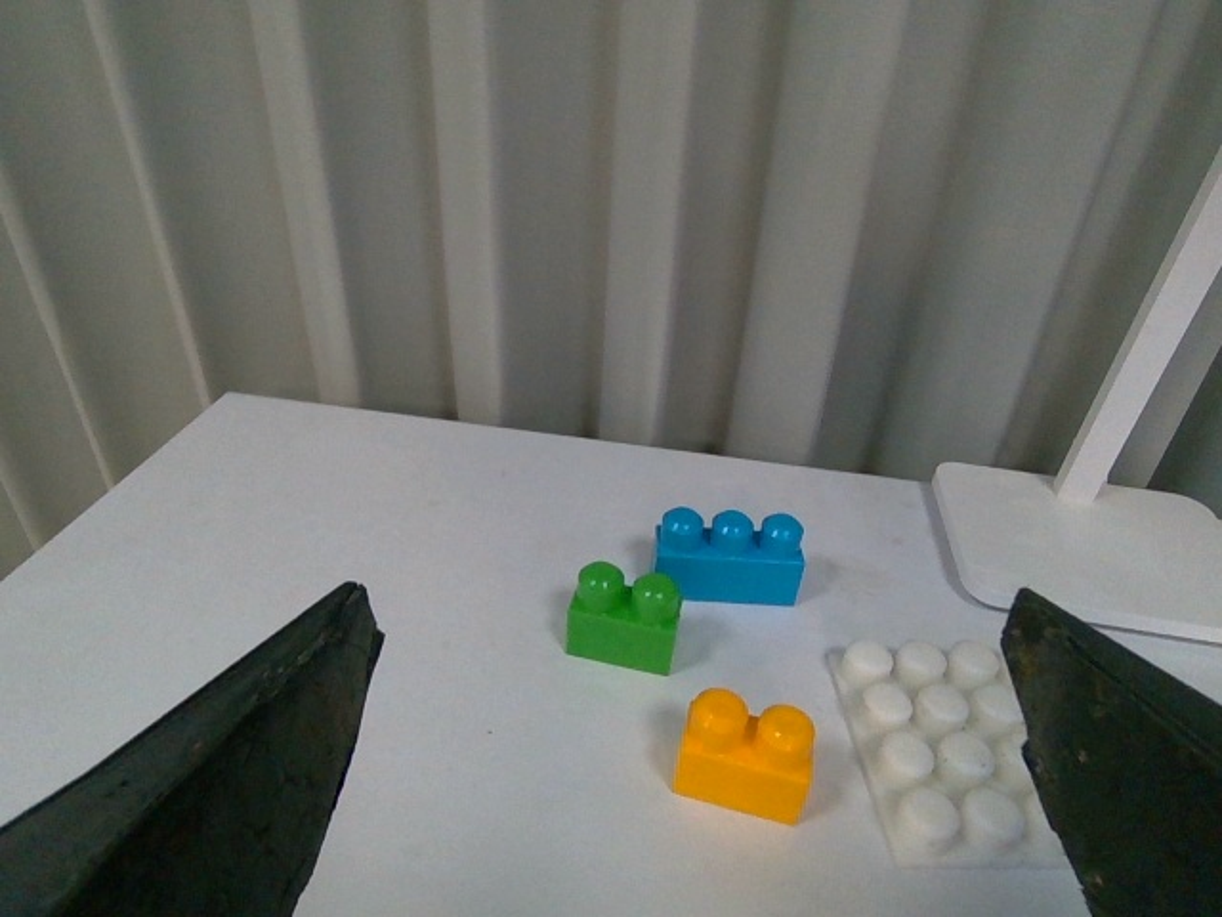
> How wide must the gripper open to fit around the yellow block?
6 cm
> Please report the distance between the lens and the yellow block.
36 cm
